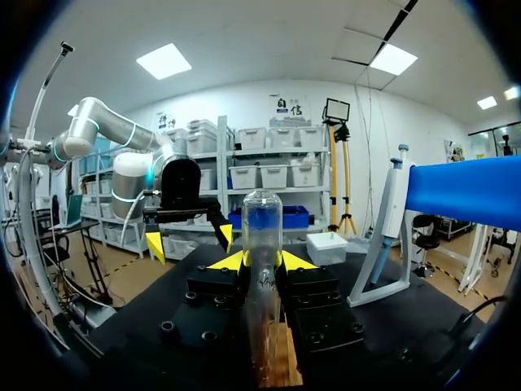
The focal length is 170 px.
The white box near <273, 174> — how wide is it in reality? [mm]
253 mm

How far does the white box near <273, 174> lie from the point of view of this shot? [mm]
1710 mm

